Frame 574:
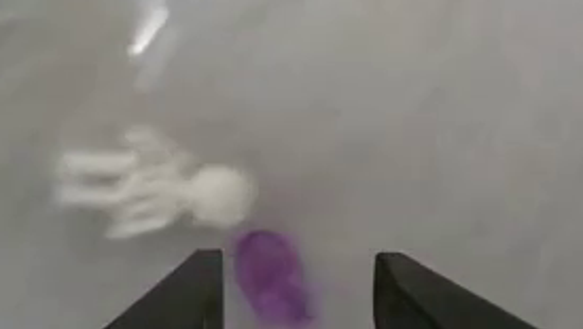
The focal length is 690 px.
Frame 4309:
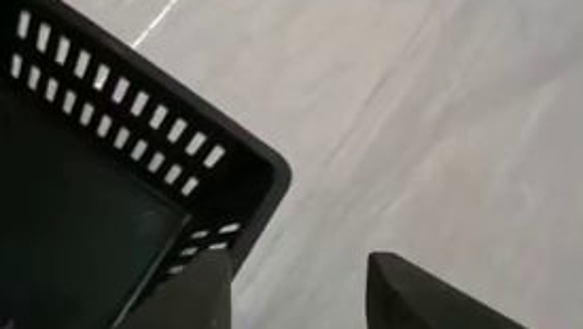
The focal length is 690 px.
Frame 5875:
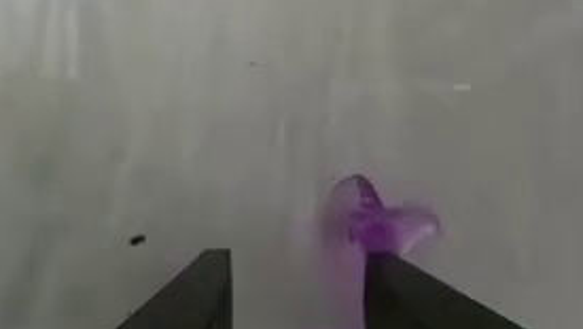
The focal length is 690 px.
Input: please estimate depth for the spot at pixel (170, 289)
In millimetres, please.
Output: ~88 millimetres.
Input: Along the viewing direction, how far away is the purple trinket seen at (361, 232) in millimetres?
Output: ~125 millimetres.
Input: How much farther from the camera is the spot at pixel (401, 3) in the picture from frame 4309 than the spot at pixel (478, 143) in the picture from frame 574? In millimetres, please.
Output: 139 millimetres.
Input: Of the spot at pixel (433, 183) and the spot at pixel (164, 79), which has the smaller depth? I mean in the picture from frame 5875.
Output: The spot at pixel (164, 79).
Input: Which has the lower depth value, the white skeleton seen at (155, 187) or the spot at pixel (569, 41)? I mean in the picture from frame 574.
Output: The white skeleton seen at (155, 187).
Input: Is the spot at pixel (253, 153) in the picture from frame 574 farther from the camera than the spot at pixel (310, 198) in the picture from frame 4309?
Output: No.
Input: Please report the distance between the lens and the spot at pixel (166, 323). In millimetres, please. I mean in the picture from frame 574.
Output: ~78 millimetres.
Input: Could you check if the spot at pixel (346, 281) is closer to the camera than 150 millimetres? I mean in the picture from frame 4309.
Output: No.
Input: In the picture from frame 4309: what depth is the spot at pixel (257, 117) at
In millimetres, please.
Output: ~259 millimetres.
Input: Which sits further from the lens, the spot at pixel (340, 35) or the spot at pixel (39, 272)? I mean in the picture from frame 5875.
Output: The spot at pixel (340, 35).
